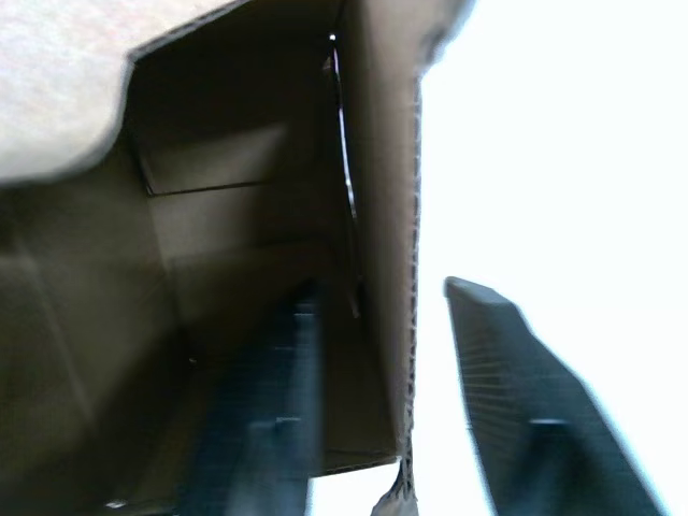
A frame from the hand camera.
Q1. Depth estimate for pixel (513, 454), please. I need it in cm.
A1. 6.3 cm

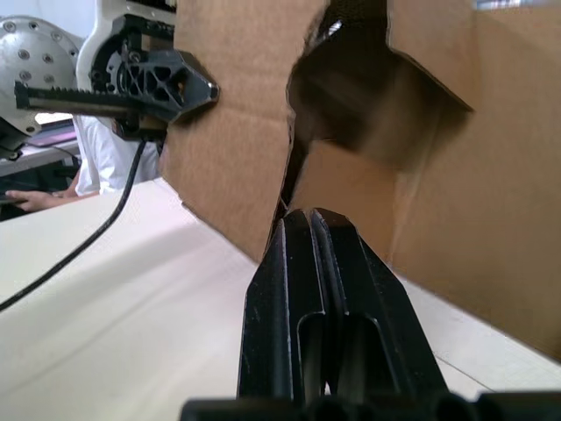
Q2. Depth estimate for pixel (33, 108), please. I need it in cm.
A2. 14.3 cm

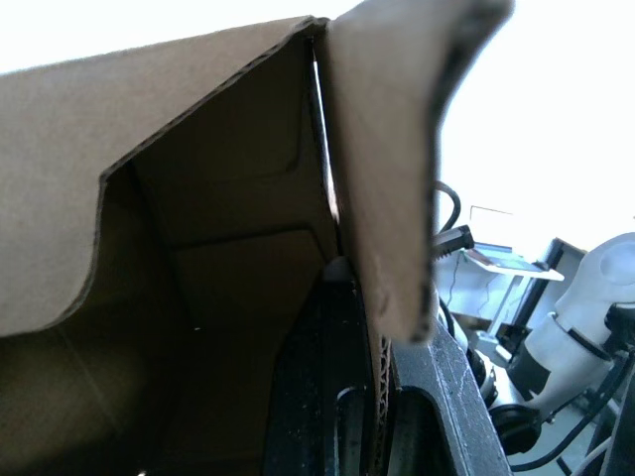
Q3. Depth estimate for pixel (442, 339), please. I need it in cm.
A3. 7.0 cm

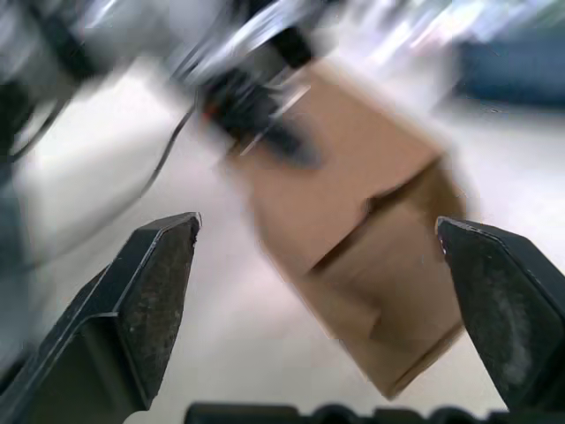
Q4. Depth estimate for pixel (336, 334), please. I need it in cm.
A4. 19.5 cm

